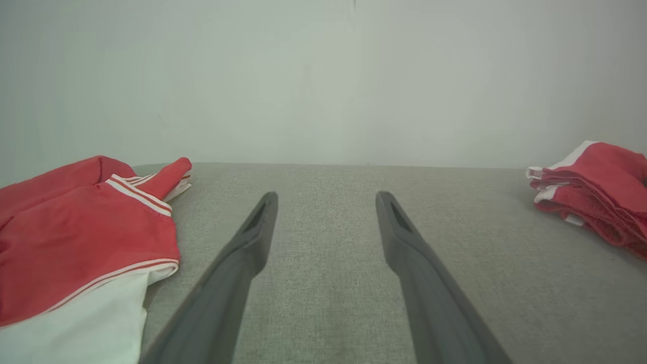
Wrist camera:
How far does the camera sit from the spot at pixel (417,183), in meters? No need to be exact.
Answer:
0.34 meters.
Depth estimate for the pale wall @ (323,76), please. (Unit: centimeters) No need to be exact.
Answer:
48 centimeters.
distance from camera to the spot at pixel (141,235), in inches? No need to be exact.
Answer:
8 inches.
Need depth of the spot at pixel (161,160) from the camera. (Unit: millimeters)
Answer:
555 millimeters.
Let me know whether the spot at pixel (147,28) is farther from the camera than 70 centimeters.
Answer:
Nope.
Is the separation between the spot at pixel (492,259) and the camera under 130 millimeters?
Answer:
Nope.
